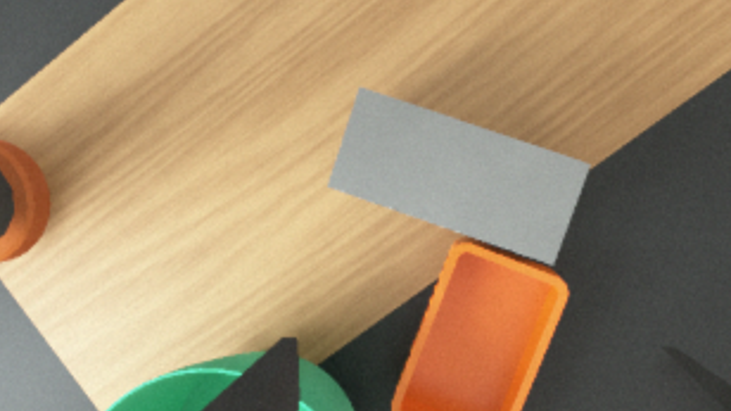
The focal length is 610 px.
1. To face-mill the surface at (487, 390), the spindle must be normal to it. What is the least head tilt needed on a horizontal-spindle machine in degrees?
90
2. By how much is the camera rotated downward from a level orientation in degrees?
80
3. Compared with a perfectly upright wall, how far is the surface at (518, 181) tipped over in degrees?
90
